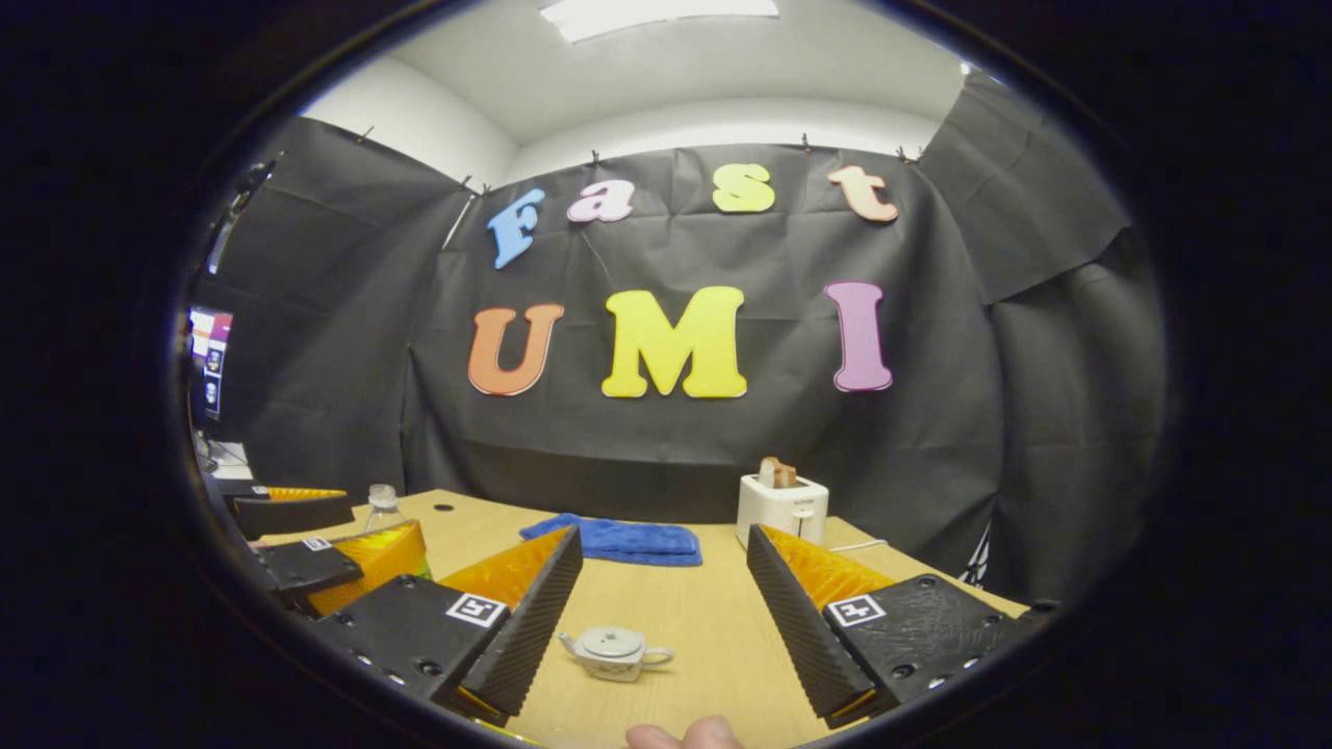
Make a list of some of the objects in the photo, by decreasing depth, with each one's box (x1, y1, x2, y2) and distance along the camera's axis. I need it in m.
- blue letter F: [487, 188, 545, 269], 1.001 m
- orange letter U: [468, 304, 564, 396], 0.868 m
- yellow letter M: [603, 286, 747, 397], 0.795 m
- blue towel: [519, 513, 702, 566], 0.571 m
- white toaster: [736, 474, 828, 549], 0.480 m

